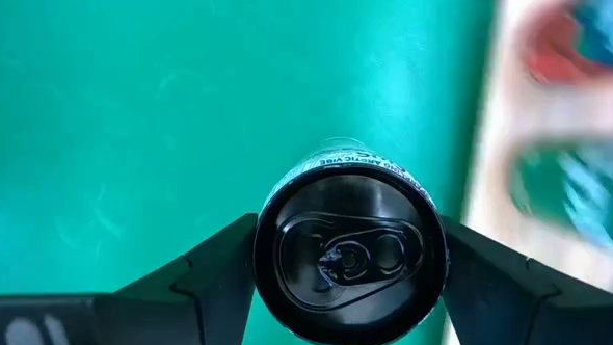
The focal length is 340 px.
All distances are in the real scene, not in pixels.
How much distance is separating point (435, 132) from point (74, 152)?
330 mm

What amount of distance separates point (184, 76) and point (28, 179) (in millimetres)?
179

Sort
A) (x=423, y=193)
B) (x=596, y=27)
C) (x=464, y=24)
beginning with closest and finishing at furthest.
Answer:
1. (x=423, y=193)
2. (x=596, y=27)
3. (x=464, y=24)

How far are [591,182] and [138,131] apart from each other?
332 mm

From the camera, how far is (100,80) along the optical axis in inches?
11.96

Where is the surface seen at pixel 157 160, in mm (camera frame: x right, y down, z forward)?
(-136, -11, 310)

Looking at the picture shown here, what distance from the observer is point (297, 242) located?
9.0 centimetres

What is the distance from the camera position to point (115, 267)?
0.324 m

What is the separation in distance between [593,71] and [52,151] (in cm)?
42.5

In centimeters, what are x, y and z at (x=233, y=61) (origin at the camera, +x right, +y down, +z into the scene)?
(-6.4, -9.7, 29.7)

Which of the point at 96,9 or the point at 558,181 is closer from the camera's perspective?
the point at 558,181

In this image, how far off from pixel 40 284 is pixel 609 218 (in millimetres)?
449

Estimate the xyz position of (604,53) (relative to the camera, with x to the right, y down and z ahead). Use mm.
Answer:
(159, -64, 175)

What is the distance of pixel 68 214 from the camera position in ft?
1.051

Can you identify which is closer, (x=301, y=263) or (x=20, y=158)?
(x=301, y=263)

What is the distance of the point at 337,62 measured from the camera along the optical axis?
292 mm

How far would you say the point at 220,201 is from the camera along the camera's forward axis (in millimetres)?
312

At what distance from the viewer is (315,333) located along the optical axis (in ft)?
0.300

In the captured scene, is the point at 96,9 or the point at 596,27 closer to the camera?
the point at 596,27

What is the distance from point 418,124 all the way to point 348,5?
0.119 metres

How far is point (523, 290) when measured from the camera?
6.3 centimetres

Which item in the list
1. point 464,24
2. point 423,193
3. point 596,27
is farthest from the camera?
point 464,24

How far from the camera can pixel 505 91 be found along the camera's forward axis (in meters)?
0.246
